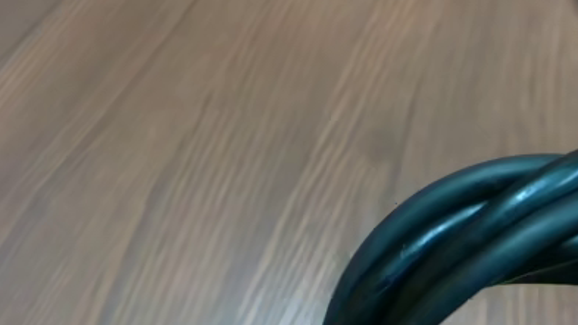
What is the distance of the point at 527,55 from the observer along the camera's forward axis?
43.5 centimetres

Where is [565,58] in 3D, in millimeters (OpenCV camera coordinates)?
(260, -99, 425)

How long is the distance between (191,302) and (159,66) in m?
0.262

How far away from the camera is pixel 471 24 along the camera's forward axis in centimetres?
47.2

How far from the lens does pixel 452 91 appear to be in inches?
16.75

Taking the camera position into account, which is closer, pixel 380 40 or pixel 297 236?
pixel 297 236

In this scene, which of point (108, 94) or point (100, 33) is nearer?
point (108, 94)

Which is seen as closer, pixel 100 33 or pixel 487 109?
pixel 487 109

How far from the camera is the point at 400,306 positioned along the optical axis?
0.243ft

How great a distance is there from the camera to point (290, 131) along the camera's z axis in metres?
0.434

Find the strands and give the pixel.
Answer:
(541, 218)

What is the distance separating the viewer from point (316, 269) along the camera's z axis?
352mm

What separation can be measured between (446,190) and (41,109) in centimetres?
51.1

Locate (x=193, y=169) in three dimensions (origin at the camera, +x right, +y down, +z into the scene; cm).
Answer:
(-8.1, 0.7, 42.9)

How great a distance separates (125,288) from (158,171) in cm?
10.7

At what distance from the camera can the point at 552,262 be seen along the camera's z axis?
6.8 cm

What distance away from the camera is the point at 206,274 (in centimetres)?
36.8

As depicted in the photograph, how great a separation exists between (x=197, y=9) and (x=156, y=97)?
0.436ft
